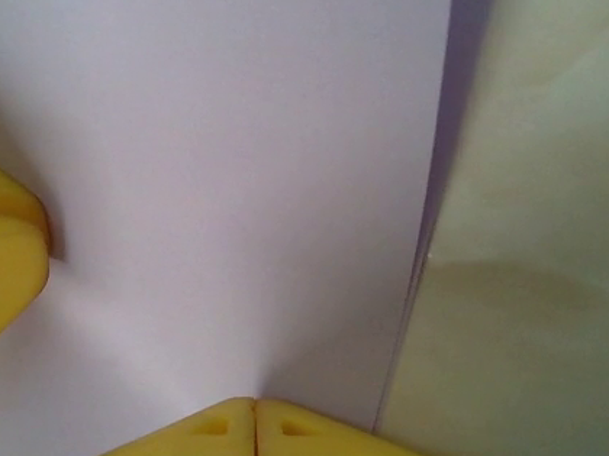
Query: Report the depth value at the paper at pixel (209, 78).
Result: 84 mm.
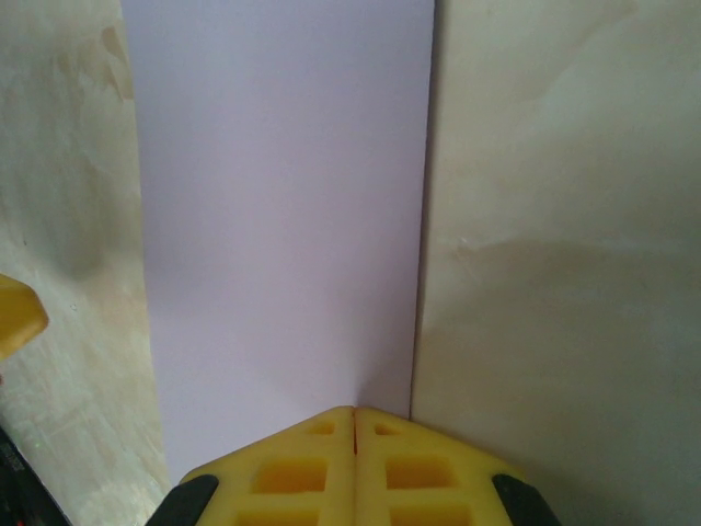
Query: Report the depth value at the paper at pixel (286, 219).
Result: 95 mm.
